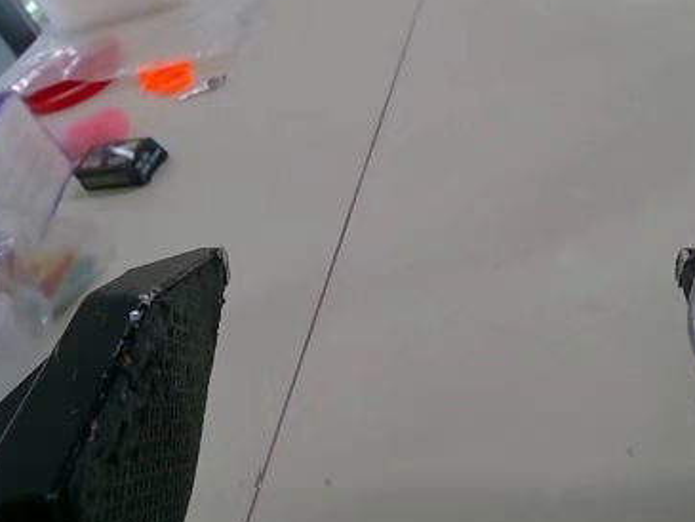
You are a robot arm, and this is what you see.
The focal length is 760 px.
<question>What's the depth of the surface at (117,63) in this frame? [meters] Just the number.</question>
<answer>0.52</answer>
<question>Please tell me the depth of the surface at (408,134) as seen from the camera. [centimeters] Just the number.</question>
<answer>35</answer>
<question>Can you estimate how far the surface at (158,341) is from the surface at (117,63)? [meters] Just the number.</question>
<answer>0.48</answer>
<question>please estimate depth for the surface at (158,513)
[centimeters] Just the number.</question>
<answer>8</answer>
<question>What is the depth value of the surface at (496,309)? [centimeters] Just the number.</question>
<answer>26</answer>
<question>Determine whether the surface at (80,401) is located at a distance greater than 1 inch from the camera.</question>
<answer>yes</answer>
